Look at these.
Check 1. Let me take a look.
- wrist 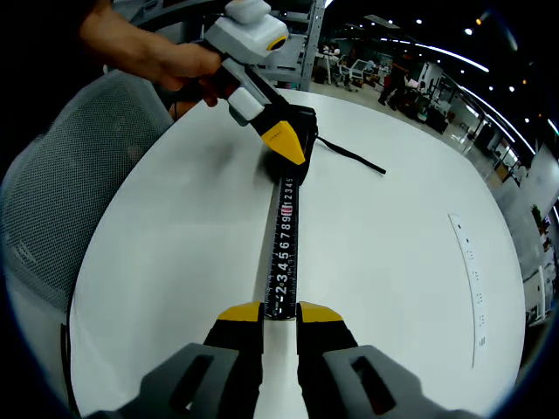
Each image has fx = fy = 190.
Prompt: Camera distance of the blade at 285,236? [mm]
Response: roughly 157 mm

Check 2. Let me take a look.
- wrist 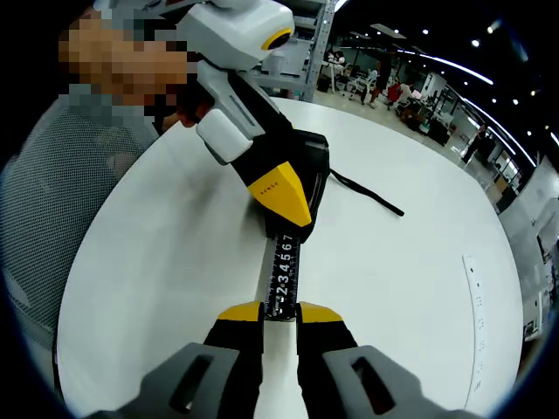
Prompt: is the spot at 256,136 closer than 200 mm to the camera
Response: yes

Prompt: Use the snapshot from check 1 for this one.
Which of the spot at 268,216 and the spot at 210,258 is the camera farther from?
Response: the spot at 268,216

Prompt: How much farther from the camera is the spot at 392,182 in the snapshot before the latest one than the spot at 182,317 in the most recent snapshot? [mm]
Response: 154 mm

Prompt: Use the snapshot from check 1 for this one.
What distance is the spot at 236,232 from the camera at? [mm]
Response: roughly 186 mm

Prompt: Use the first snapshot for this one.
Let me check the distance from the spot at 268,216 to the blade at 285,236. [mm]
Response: roughly 51 mm

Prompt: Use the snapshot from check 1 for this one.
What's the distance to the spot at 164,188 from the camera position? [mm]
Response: roughly 208 mm

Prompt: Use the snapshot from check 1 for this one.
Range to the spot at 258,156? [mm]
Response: roughly 263 mm

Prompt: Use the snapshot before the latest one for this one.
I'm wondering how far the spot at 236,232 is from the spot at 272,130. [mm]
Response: roughly 109 mm

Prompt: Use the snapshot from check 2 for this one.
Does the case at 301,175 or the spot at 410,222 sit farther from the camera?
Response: the spot at 410,222

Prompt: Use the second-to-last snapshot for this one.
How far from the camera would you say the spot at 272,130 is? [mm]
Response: roughly 166 mm

